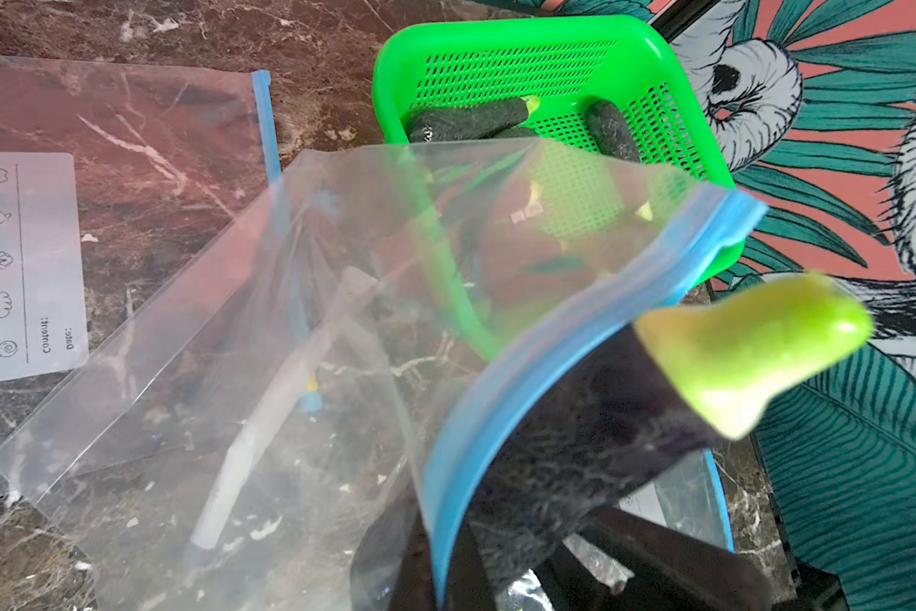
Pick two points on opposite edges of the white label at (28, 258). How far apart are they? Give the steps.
Physical size ≈ 13.8 cm
Edge pixels: (24, 153), (33, 375)
Apparent size = √((33 − 24)² + (375 − 153)²) = 222 px
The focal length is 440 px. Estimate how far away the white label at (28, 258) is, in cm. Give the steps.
Depth = focal length × physical size ÷ apparent size = 440 × 13.8 ÷ 222 = 27.4 cm
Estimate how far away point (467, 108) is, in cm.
41.8
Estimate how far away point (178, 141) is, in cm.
33.3
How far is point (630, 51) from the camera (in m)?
0.473
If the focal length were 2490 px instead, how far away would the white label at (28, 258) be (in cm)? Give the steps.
Depth = focal length × physical size ÷ apparent size = 2490 × 13.8 ÷ 222 = 154.8 cm
